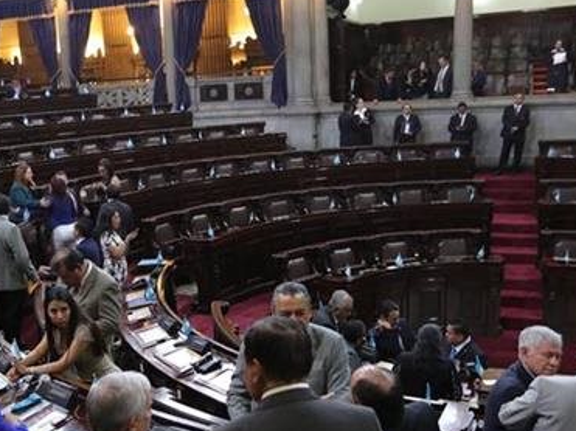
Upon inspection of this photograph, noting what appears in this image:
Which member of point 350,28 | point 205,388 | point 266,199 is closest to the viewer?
point 205,388

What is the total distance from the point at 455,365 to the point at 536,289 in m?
4.47

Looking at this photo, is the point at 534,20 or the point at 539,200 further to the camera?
the point at 534,20

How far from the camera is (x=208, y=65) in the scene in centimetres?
1789

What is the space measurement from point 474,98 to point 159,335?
420 inches

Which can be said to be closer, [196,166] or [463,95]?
[196,166]

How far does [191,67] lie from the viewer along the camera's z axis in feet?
53.1

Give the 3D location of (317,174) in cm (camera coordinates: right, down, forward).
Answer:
(45, -67, 1153)

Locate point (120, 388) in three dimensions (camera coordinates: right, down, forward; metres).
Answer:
(-0.50, 0.52, 2.00)

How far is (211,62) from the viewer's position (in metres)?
17.9

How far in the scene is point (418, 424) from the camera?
2.82m

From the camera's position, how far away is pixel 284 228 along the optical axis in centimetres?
933

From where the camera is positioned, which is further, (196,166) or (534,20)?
(534,20)

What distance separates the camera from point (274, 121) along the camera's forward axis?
1486 centimetres

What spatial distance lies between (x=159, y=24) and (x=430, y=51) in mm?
6579

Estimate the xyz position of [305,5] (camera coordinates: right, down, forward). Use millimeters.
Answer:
(297, -4285, 14447)

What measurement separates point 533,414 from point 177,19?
1421 cm

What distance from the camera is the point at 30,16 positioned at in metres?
16.7

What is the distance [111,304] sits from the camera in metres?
3.98

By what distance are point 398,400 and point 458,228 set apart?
7377 millimetres

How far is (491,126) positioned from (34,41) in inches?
448

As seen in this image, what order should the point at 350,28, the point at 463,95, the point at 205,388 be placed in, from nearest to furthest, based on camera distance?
the point at 205,388 < the point at 463,95 < the point at 350,28

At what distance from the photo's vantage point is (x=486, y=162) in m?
13.8
